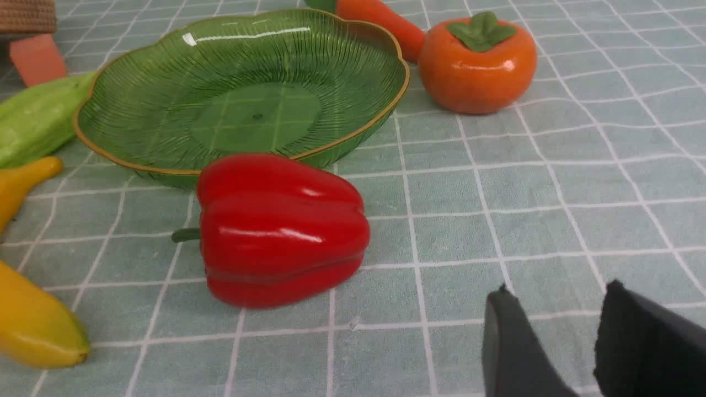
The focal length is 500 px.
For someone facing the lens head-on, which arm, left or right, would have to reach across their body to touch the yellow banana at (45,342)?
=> left
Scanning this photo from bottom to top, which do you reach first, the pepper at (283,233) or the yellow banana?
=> the yellow banana
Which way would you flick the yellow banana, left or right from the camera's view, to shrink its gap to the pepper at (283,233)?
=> right
